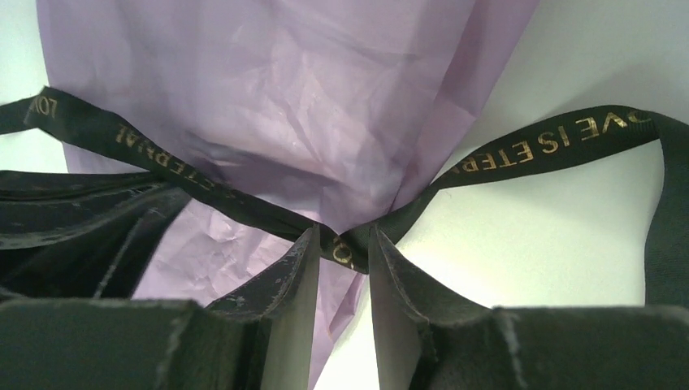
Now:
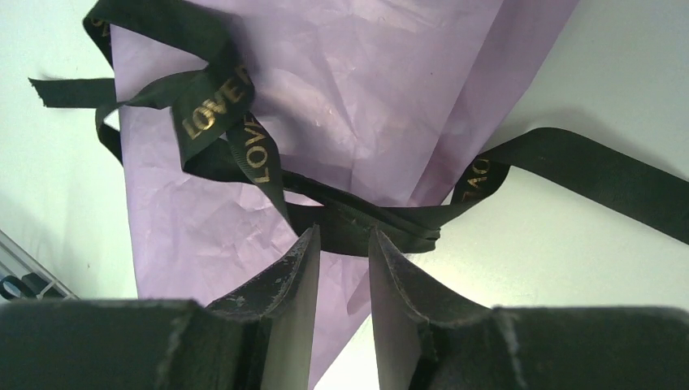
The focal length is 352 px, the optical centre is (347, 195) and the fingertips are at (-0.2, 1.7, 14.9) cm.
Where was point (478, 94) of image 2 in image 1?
[429, 132]
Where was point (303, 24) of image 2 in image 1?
[255, 60]
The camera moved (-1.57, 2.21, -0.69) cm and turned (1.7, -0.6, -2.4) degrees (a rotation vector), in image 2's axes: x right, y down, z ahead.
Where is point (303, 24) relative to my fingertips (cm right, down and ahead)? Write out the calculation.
Match in image 1: (255, 60)
Lens distortion: small
Without the rotation = (255, 60) rotated by (-1.7, 0.6, 2.4) degrees = (265, 69)
Parallax in y = 69 - 24 = 45 px
Pixels from centre = 69 - 195 = -126 px
Depth = (focal length · move down - pixels from centre · move ahead) / parallax = (352 · 2.21 - (-126) · (-0.69)) / 45 = (777.92 - 86.94) / 45 = 690.98 / 45 = 15.4 cm
Right of the camera = (x - centre x) · depth / focal length = (303 - 347) · 15.4 / 352 = -1.9 cm
Down from the camera = (y - centre y) · depth / focal length = (24 - 195) · 15.4 / 352 = -7.5 cm
Offset = (right, down, depth) - fingertips = (-1.9, -7.5, 15.4) - (-0.2, 1.7, 14.9) = (-1.7, -9.2, 0.5) cm
Would the fingertips close on that exact spot? no
